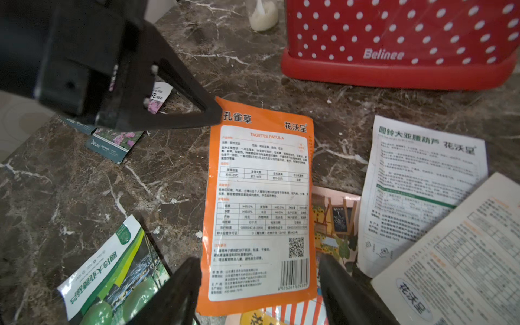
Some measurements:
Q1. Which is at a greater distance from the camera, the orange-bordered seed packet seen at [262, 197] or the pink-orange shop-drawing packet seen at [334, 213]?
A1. the pink-orange shop-drawing packet

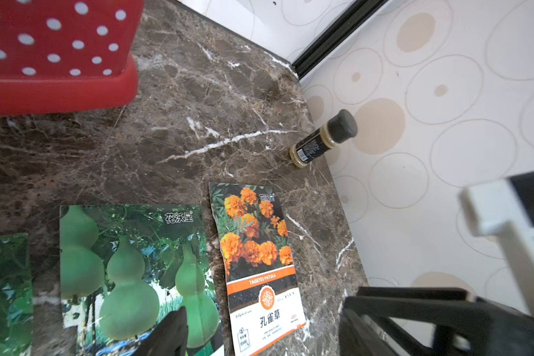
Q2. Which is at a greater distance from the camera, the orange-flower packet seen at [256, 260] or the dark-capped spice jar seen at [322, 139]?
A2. the dark-capped spice jar

